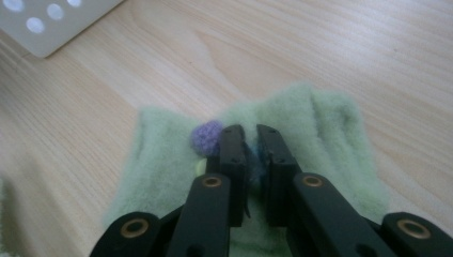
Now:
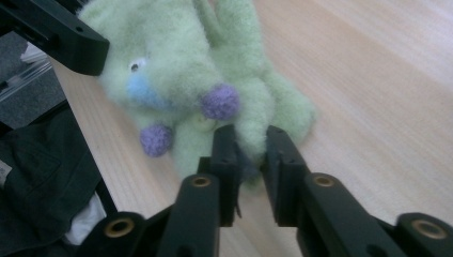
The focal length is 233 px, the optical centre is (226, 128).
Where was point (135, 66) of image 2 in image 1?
moved
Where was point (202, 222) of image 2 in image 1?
on the gripper
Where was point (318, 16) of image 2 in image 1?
[111, 106]
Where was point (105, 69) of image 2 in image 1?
moved
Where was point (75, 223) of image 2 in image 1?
out of view
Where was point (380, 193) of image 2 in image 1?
out of view
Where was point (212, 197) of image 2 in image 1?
on the gripper
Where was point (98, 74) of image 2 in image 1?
moved
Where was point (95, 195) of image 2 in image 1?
out of view
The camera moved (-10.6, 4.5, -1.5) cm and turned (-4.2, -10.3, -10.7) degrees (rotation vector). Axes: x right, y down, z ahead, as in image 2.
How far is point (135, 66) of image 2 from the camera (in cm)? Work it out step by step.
Match in image 1: it moved, so can't triangulate
Depth: about 11.4 cm
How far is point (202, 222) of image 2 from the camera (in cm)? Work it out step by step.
Match in image 1: it moves with the camera, so can't triangulate
Depth: about 5.2 cm
